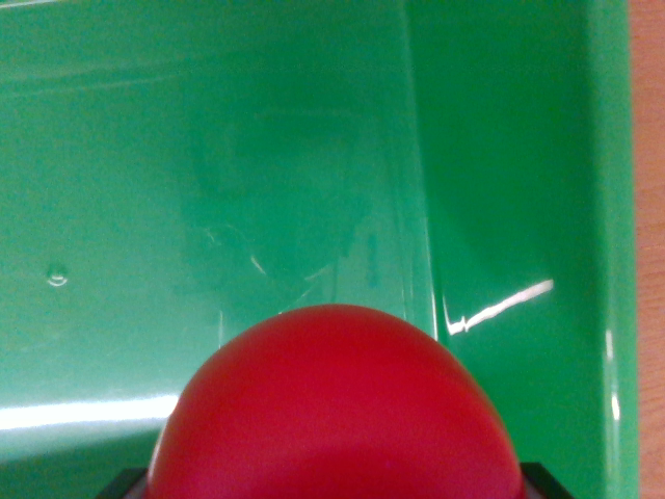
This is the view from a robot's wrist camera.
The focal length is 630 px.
<question>Give the depth of the spot at pixel x=511, y=289 relative to the camera.</question>
<answer>23.5 cm.</answer>
<question>How far is the spot at pixel x=470, y=283 beyond the spot at pixel x=619, y=425 as seen from the camera?</question>
<answer>7.9 cm.</answer>
<question>Distance from camera to the spot at pixel x=54, y=128: does it exceed 50 cm? (yes/no)</question>
<answer>No.</answer>
<question>Along the viewing direction, how far away is the spot at pixel x=18, y=54?</question>
<answer>26.5 cm.</answer>
<question>Looking at this photo, what's the depth of the spot at pixel x=325, y=285?</question>
<answer>30.1 cm.</answer>
<question>How far off is the spot at pixel x=271, y=200 from whoever took this picture?</question>
<answer>28.9 cm.</answer>
